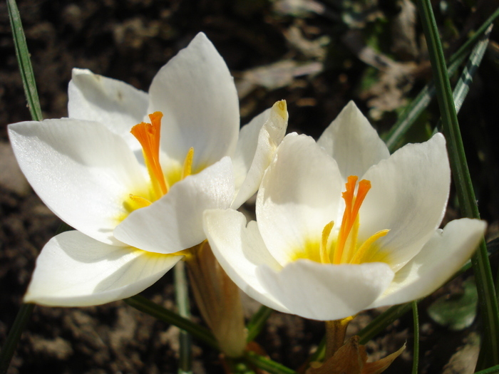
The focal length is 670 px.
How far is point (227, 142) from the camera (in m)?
0.147
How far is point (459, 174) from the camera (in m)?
0.127
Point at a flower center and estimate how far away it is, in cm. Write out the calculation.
Location: (153, 160)
Edges: (153, 112), (157, 199)
Size in pixels = √((157 - 153)² + (199 - 112)²) = 87 px
Physical size ≈ 1.9 cm
Distance from the camera = focal length · physical size / size in pixels = 670 · 1.9 / 87 = 14.6 cm
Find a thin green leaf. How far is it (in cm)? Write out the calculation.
Location: (172, 319)
Edges: (125, 298), (217, 343)
Size in pixels = √((217 - 125)² + (343 - 298)²) = 102 px
Physical size ≈ 2.2 cm
Distance from the camera = focal length · physical size / size in pixels = 670 · 2.2 / 102 = 14.5 cm
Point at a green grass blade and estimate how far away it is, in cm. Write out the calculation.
Location: (415, 110)
Edges: (386, 145), (463, 55)
Size in pixels = √((463 - 386)² + (145 - 55)²) = 118 px
Physical size ≈ 2.7 cm
Distance from the camera = focal length · physical size / size in pixels = 670 · 2.7 / 118 = 15.3 cm
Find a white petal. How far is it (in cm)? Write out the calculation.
Location: (93, 272)
Edges: (33, 276), (182, 256)
Size in pixels = √((182 - 33)² + (276 - 256)²) = 150 px
Physical size ≈ 2.9 cm
Distance from the camera = focal length · physical size / size in pixels = 670 · 2.9 / 150 = 13.0 cm
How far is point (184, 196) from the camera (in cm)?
11.9
